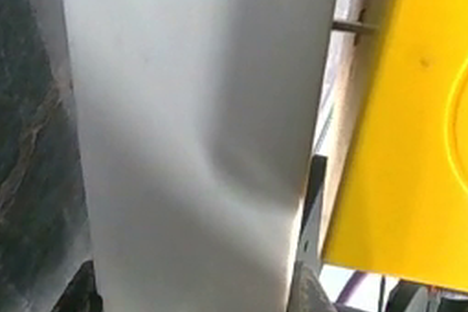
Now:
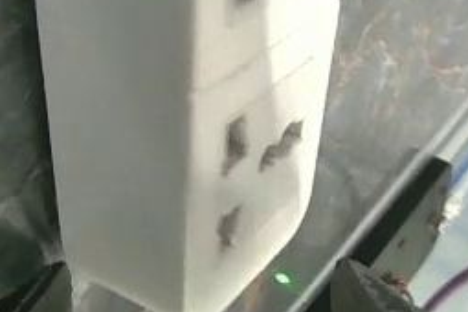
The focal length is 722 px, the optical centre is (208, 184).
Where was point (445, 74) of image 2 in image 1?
hidden
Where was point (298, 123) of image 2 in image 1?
moved
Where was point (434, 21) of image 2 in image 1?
hidden
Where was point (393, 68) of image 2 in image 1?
hidden
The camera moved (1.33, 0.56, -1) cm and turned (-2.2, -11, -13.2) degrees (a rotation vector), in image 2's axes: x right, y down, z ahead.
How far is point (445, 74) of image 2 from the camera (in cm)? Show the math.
Match in image 1: hidden, so can't triangulate
Depth by eye ≈ 31.4 cm
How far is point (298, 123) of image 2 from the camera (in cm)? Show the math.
Match in image 1: it moved, so can't triangulate
Depth by eye ≈ 13.8 cm
